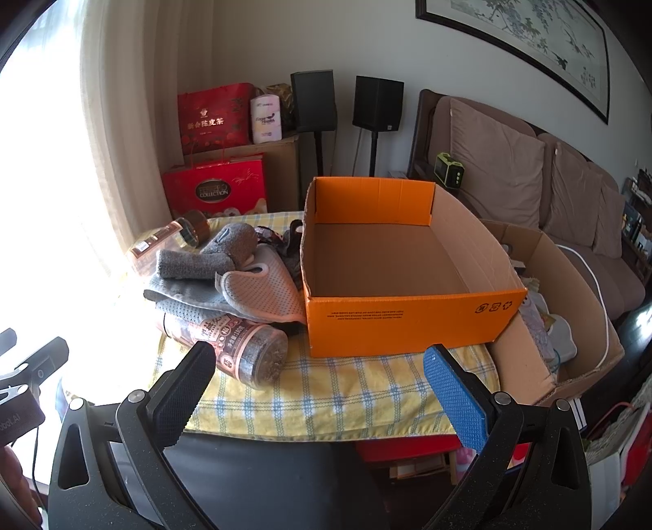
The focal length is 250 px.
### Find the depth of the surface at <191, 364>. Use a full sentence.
From the lens, the surface at <191, 364> is about 7.8 centimeters away.

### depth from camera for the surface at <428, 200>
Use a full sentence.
Relative to the camera, the surface at <428, 200> sits at a depth of 40.5 centimeters.

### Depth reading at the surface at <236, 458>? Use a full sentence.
From the viewpoint of this photo, the surface at <236, 458> is 18.3 centimeters away.

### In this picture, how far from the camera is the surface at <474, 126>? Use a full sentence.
The surface at <474, 126> appears at a camera distance of 70.6 centimeters.

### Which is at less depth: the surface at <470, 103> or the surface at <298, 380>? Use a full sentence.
Measured from the camera, the closer of the surface at <470, 103> and the surface at <298, 380> is the surface at <298, 380>.

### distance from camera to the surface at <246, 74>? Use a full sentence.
Relative to the camera, the surface at <246, 74> sits at a depth of 81.7 centimeters.

